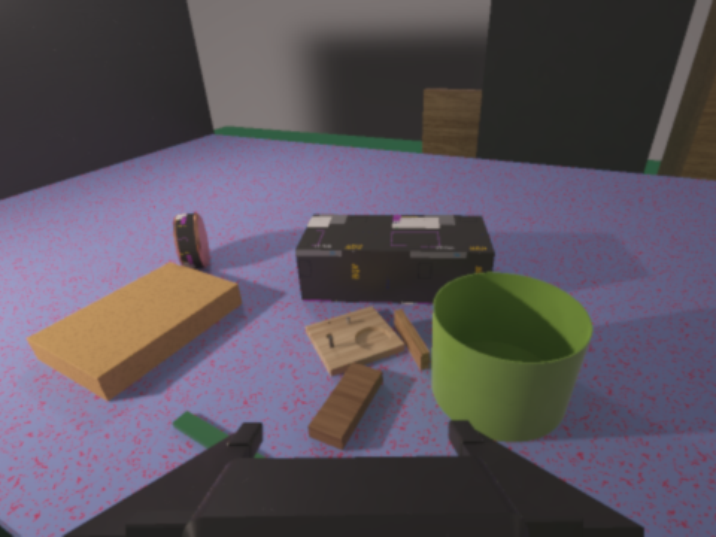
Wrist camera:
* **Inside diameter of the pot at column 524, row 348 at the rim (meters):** 0.132 m
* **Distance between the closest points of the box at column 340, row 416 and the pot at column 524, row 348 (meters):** 0.049 m
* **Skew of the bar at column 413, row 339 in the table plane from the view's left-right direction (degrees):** 74 degrees
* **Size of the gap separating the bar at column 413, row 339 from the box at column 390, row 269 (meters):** 0.042 m
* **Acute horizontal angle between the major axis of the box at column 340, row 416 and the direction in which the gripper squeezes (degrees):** 63 degrees
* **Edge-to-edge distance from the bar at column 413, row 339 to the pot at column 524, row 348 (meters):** 0.005 m
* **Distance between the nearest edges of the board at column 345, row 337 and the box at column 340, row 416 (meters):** 0.005 m
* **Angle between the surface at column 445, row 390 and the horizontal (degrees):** 88 degrees
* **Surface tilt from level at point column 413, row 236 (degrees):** 0 degrees
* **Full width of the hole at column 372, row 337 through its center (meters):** 0.042 m
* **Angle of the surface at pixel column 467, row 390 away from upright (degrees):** 2 degrees
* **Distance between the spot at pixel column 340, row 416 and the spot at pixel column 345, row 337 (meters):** 0.118 m
